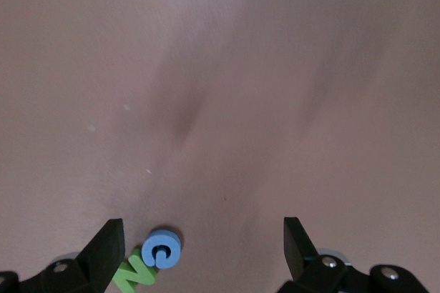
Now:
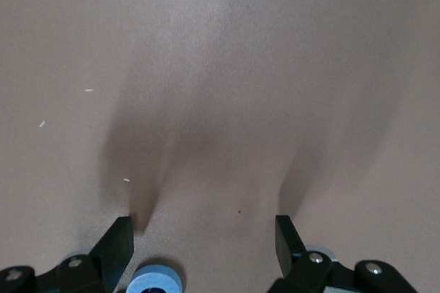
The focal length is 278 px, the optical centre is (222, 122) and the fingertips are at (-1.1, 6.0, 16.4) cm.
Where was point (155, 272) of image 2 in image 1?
[163, 235]
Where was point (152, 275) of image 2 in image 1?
[161, 237]
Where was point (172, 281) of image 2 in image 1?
[175, 241]
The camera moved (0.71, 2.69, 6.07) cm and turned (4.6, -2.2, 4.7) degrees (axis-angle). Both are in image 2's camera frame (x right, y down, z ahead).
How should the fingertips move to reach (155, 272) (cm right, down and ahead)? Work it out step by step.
Match in image 1: (163, 235)
Lens distortion: small
Corrected for the turn = (163, 235) rotated by (-4.6, 2.2, -4.7) degrees = (183, 265)
Shift in x = 183 - 155 = 28 px
Pixels from centre = 183 - 222 = -39 px
Depth = (focal length * move right - pixels from centre * move ahead) / shift = (278 * 0.71 - (-39) * 6.07) / 28 = (197.38 - (-236.73)) / 28 = 434.11 / 28 = 15.5 cm
Right of the camera = (x - centre x) * depth / focal length = (155 - 222) * 15.5 / 278 = -3.7 cm
Down from the camera = (y - centre y) * depth / focal length = (272 - 122) * 15.5 / 278 = 8.4 cm
From the fingertips = (right, down, depth) - fingertips = (-3.7, 8.4, 15.5) - (-1.1, 6.0, 16.4) = (-2.6, 2.4, -0.9) cm
Between the fingers? no
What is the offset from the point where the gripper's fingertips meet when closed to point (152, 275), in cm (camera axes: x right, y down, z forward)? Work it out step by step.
Match in image 1: (161, 237)
Lens distortion: small
Corrected for the turn = (161, 237) rotated by (-4.6, 2.2, -4.7) degrees = (181, 268)
Shift in x = 181 - 152 = 29 px
Pixels from centre = 181 - 222 = -41 px
Depth = (focal length * move right - pixels from centre * move ahead) / shift = (278 * 0.71 - (-41) * 6.07) / 29 = (197.38 - (-248.87)) / 29 = 446.25 / 29 = 15.4 cm
Right of the camera = (x - centre x) * depth / focal length = (152 - 222) * 15.4 / 278 = -3.9 cm
Down from the camera = (y - centre y) * depth / focal length = (275 - 122) * 15.4 / 278 = 8.5 cm
From the fingertips = (right, down, depth) - fingertips = (-3.9, 8.5, 15.4) - (-1.1, 6.0, 16.4) = (-2.8, 2.5, -1.0) cm
Between the fingers? no
